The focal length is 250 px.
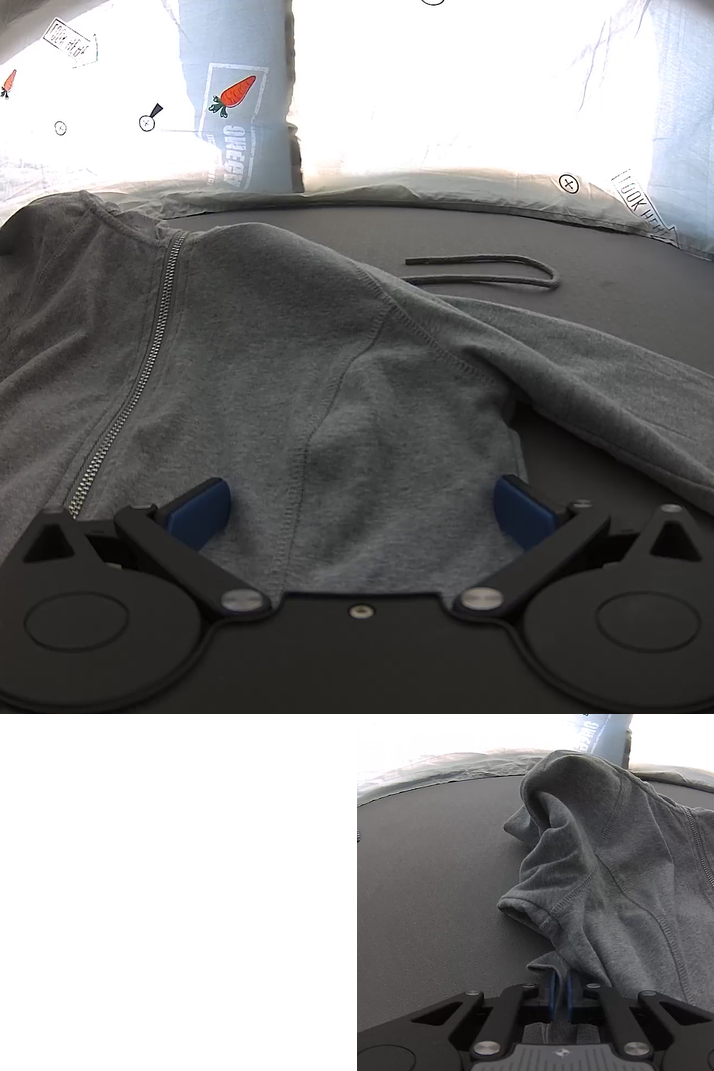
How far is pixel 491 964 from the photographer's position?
0.605 feet

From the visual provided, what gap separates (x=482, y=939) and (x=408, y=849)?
19.7 centimetres

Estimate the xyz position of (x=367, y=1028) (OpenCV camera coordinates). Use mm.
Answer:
(-135, 100, 144)

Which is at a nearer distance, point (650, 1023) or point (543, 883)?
point (650, 1023)

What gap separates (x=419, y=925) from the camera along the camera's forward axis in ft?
0.710

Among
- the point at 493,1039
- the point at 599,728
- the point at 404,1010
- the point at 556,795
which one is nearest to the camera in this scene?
the point at 493,1039

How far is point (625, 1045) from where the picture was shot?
2.21 inches

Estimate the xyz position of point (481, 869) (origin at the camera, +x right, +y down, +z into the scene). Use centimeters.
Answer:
(-5.7, -2.6, 26.8)

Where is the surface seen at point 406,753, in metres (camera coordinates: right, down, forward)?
(-0.306, -0.327, 0.471)

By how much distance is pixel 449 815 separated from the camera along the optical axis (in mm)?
375

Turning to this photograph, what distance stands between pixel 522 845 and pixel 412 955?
17.3cm

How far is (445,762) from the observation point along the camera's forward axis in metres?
0.501

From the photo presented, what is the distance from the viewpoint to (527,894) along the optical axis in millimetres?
181

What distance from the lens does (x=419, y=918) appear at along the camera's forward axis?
0.221 meters

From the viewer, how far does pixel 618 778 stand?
0.225 m

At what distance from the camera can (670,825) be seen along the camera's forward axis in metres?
0.236

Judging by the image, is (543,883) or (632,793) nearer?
(543,883)

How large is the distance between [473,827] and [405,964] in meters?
0.213

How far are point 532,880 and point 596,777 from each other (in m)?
0.117

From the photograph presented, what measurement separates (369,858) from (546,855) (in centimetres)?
27.9

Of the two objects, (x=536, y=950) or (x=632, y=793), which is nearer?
(x=536, y=950)

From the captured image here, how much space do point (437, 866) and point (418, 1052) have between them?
0.820 ft

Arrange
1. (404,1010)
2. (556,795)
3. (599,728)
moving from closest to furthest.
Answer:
(404,1010), (556,795), (599,728)
